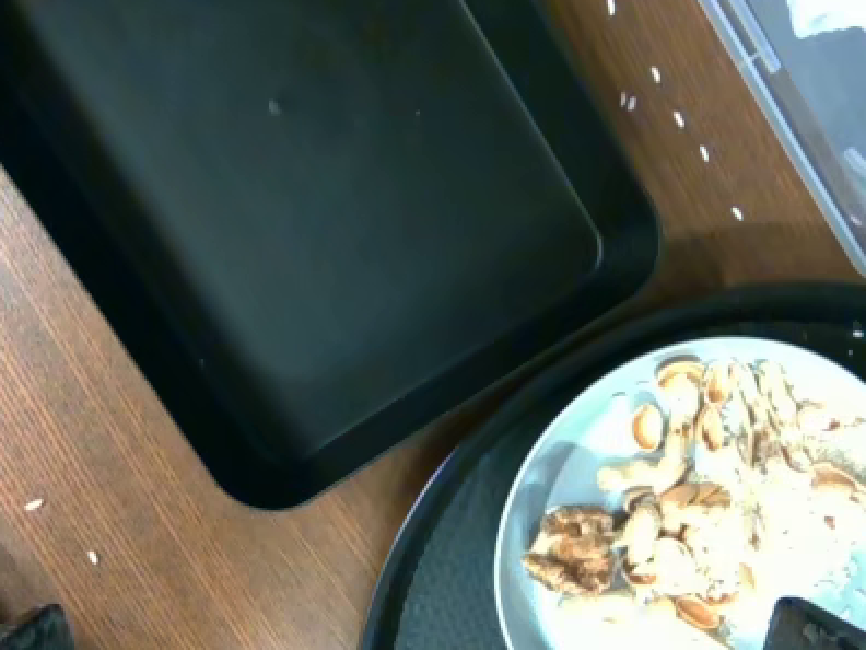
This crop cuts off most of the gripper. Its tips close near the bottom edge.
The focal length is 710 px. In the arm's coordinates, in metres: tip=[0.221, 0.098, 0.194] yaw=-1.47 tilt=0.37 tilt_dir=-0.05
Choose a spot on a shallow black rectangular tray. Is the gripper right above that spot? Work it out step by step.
Shallow black rectangular tray: at (320, 169)
Going straight down, the gripper lands at: (395, 432)
Gap right in the picture ~ -0.031 m
Gap up in the picture ~ 0.104 m
Picture right, in the arm's axes = (cos(yaw), sin(yaw)) = (cos(-1.47), sin(-1.47)) = (0.101, -0.995)
Picture up, in the arm's axes = (-sin(yaw), cos(yaw)) = (0.995, 0.101)
Move = gap right * picture right + gap up * picture up = -0.031 * (0.101, -0.995) + 0.104 * (0.995, 0.101) = (0.100, 0.041) m
Goal = tip + move = (0.221, 0.098) + (0.100, 0.041) = (0.321, 0.139) m
Length of the move = sqrt(0.100**2 + 0.041**2) = 0.108 m
Lined up (within 0.02 m)? 0.108 >= 0.02, so no
